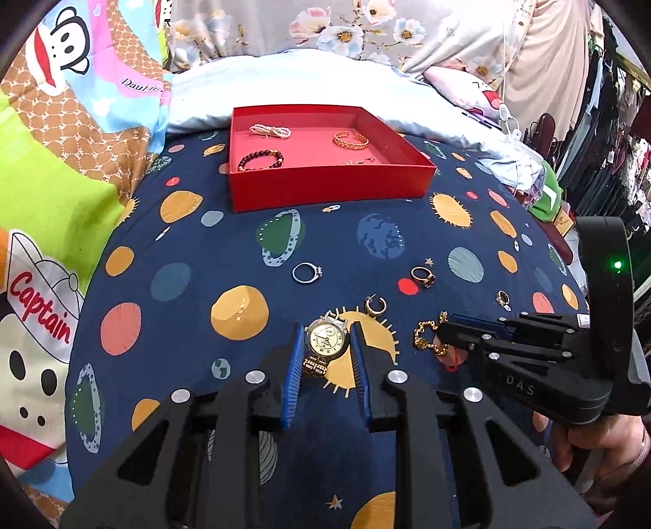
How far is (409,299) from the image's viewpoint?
0.207 meters

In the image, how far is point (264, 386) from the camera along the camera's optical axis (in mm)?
71

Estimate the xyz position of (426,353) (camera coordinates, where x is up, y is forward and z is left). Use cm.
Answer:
(-7.0, 17.6, -7.9)

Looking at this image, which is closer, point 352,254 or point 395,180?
point 352,254

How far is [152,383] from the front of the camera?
129mm

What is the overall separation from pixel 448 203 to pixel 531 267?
0.510 ft

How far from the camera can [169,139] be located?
366 mm

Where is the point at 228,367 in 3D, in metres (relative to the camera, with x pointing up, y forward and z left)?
(-0.070, 0.151, 0.066)

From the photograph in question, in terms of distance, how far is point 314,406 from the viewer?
14.3 centimetres

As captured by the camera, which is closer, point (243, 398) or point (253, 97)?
point (243, 398)

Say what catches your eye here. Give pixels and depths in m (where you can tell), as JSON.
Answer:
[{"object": "gold watch", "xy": [326, 341], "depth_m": 0.118}, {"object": "cartoon blanket", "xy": [41, 309]}]

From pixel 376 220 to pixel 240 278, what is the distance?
15.0 cm

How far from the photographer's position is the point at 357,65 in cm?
87.0

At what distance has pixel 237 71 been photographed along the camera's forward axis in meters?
0.641

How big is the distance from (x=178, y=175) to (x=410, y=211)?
307 mm

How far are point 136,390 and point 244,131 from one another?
1.328ft

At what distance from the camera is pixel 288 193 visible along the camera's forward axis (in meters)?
0.243

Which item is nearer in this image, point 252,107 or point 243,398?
point 243,398
